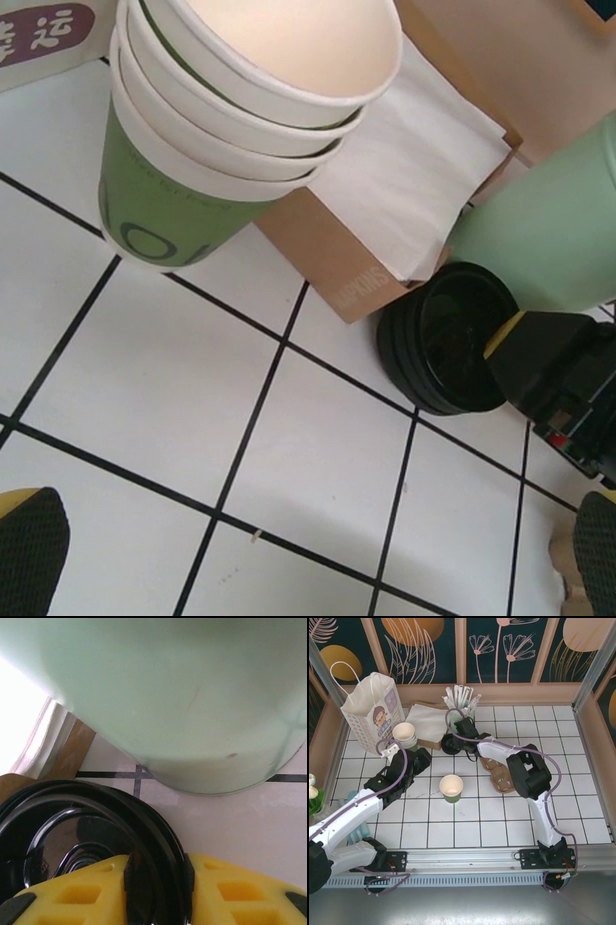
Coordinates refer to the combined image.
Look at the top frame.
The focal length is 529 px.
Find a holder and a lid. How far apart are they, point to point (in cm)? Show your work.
Holder: pixel (556, 227), depth: about 31.5 cm
Lid: pixel (443, 340), depth: about 32.7 cm
Gap across the image: about 9.5 cm
Depth gap = 32.7 - 31.5 = 1.2 cm
Total distance = sqrt(gap across the image^2 + depth gap^2) = sqrt(9.5^2 + 1.2^2) = 9.6 cm
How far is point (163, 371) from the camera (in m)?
0.261
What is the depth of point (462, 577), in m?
0.311
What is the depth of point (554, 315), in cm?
26.8
